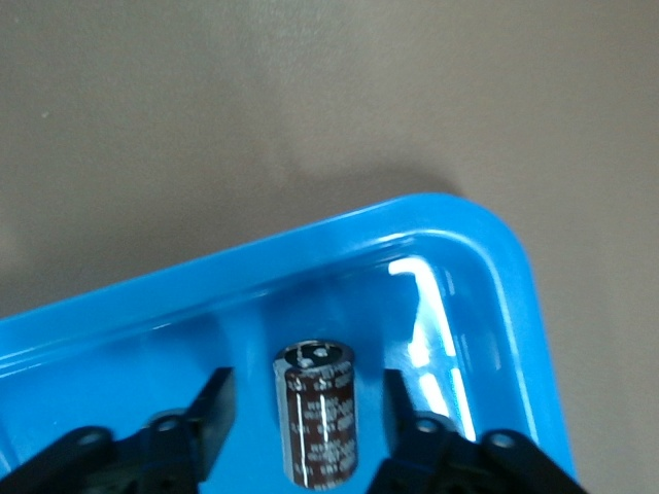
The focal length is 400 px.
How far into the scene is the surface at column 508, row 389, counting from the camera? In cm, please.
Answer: 14.3
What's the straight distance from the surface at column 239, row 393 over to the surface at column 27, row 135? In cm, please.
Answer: 12.9
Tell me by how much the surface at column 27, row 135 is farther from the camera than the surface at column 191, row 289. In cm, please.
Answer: 2.2
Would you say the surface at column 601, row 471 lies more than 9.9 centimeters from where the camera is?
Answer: Yes.
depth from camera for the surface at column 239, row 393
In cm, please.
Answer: 16.5
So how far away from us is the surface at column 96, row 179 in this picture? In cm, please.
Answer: 15.2
